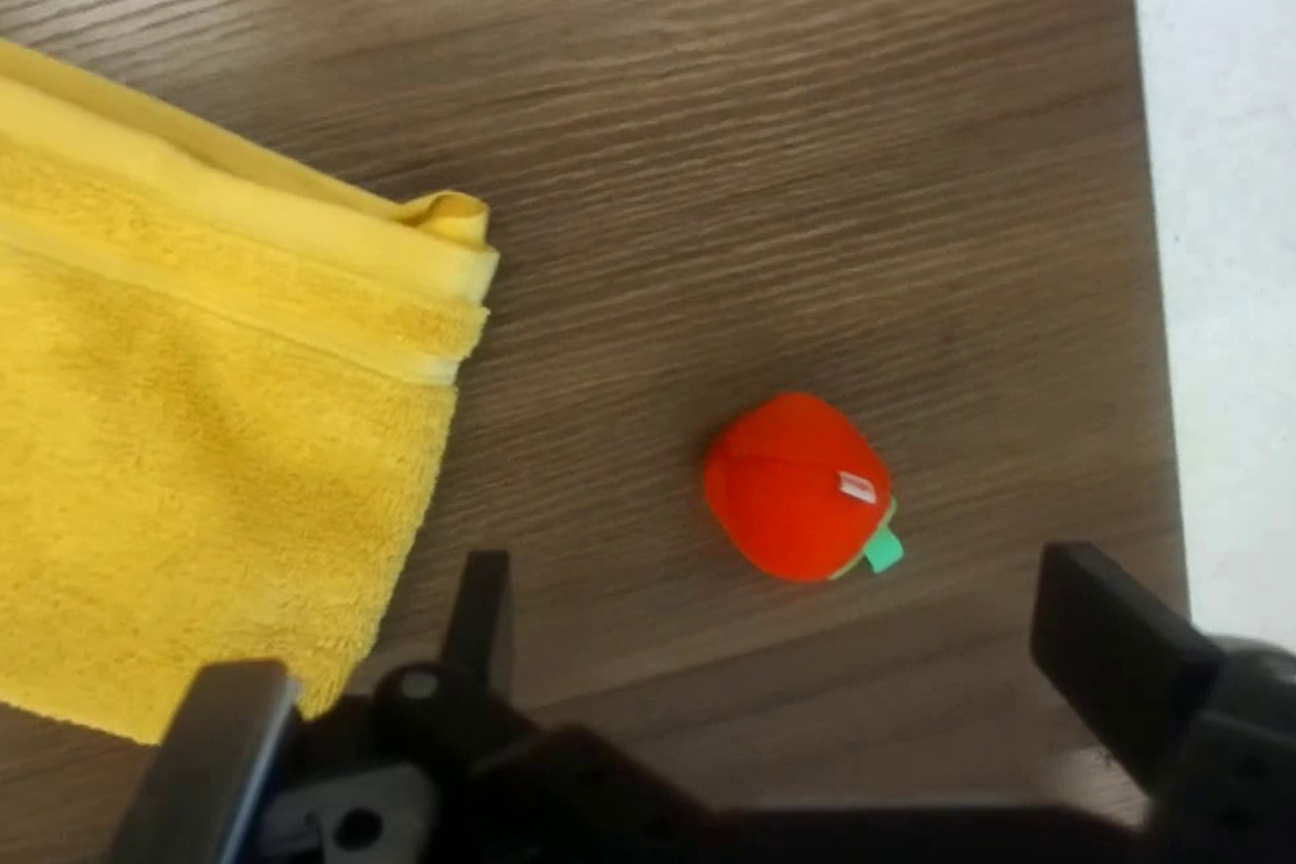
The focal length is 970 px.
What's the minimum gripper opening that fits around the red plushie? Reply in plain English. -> Close to 49 millimeters.
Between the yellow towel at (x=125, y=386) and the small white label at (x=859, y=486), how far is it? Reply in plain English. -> Looks like 207 millimeters.
